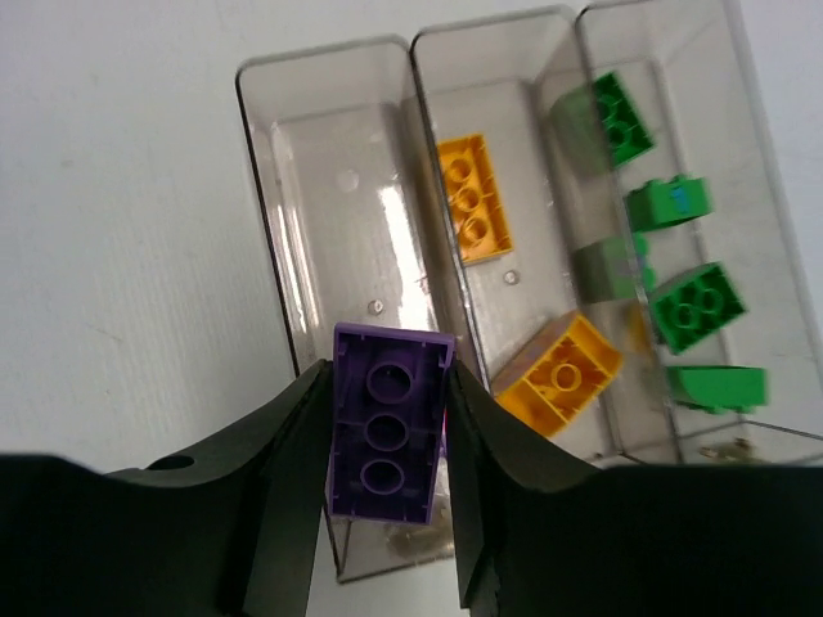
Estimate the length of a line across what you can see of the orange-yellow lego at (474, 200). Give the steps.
Actual size ≈ 6.4 cm
Edge pixels: (459, 139), (488, 257)
Size in pixels = √((488 - 459)² + (257 - 139)²) = 122 px
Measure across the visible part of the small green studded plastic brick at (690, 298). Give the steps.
Actual size ≈ 3.5 cm
Edge pixels: (677, 276), (710, 333)
Size in pixels = √((710 - 677)² + (333 - 276)²) = 66 px
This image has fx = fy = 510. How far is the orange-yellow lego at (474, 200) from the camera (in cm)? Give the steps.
Distance = focal length × actual size / size in pixels = 510 × 6.4 / 122 = 26.8 cm
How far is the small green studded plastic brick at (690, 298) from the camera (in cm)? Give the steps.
Distance = focal length × actual size / size in pixels = 510 × 3.5 / 66 = 27.0 cm
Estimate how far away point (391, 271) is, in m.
0.279
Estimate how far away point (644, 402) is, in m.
0.245
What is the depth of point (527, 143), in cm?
28.8
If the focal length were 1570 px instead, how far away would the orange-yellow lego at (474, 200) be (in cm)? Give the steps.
Distance = focal length × actual size / size in pixels = 1570 × 6.4 / 122 = 82.4 cm
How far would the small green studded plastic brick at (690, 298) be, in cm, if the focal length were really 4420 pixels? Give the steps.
Distance = focal length × actual size / size in pixels = 4420 × 3.5 / 66 = 234.4 cm
